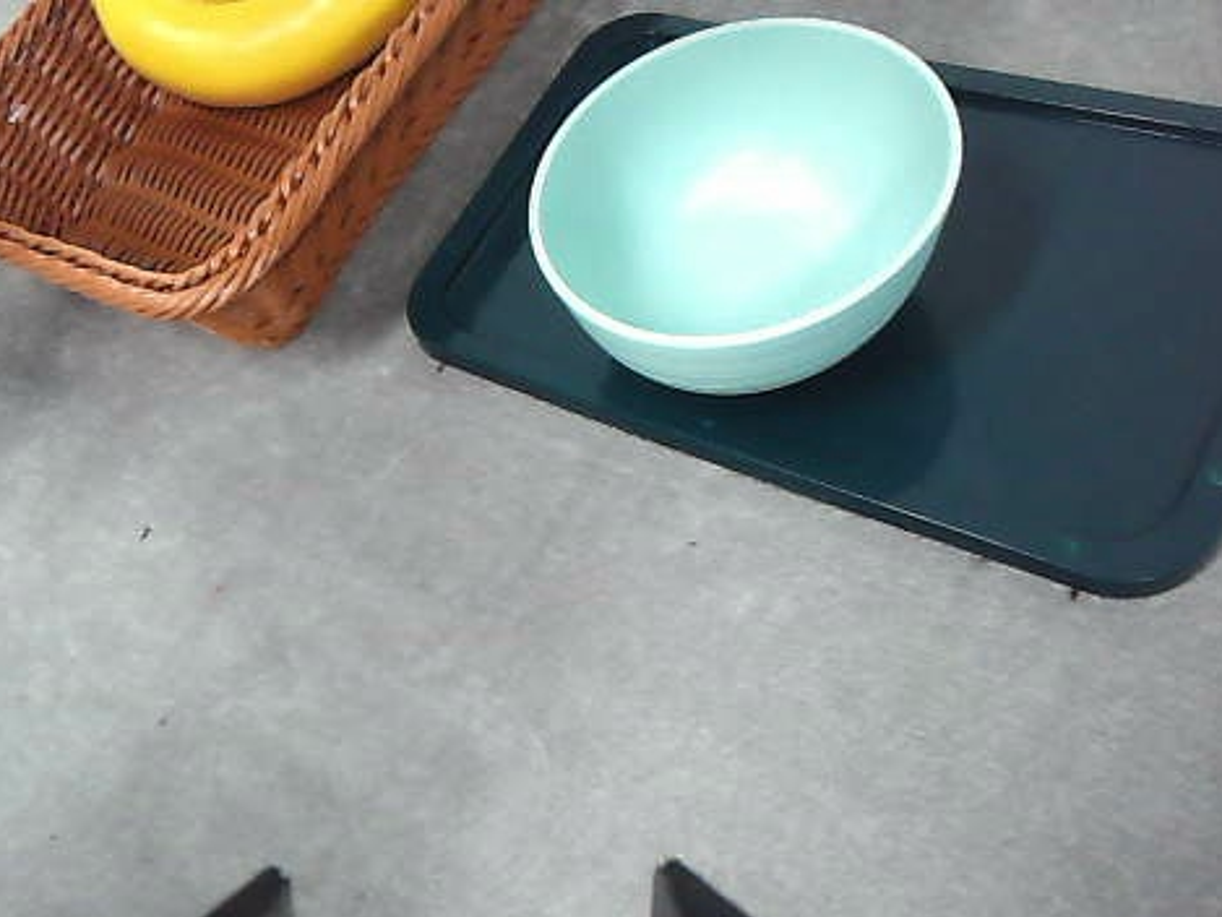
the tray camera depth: 0.33 m
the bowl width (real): 0.12 m
